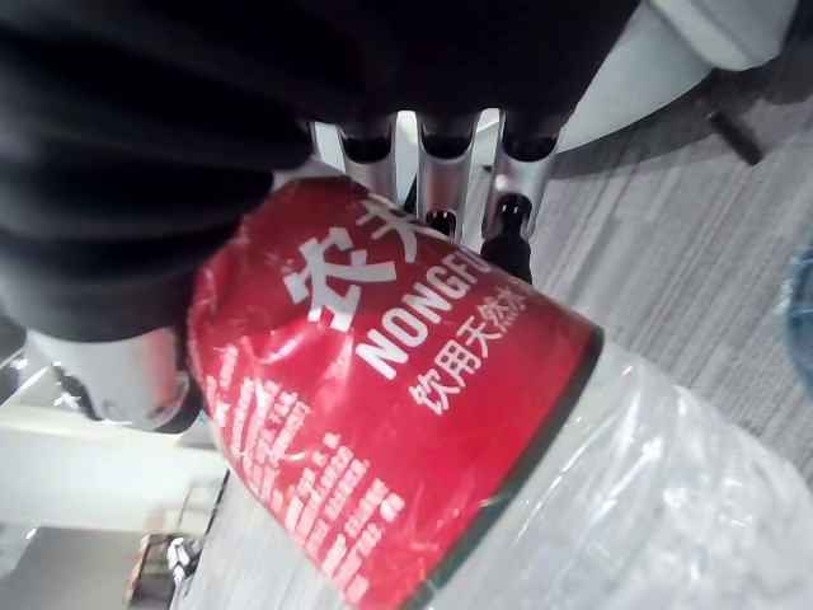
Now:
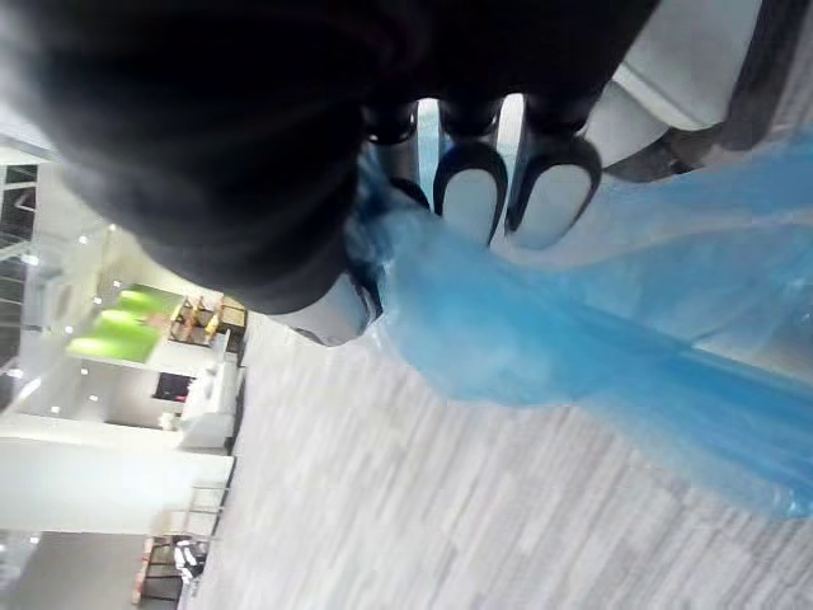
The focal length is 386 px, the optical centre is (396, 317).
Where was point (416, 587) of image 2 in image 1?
hidden
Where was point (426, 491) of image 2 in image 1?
hidden
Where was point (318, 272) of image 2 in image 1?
on the gripper
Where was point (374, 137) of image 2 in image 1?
moved
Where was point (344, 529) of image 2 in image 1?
hidden
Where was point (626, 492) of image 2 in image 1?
hidden
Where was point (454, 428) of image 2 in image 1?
hidden
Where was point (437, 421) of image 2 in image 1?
hidden
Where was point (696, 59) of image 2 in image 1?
out of view
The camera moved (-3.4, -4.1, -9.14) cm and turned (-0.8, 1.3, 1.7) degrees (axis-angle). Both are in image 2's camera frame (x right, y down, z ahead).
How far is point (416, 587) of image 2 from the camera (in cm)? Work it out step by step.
In image 1: hidden, so can't triangulate
Estimated depth ≈ 106.2 cm
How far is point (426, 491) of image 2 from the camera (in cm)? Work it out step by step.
In image 1: hidden, so can't triangulate
Estimated depth ≈ 113.3 cm
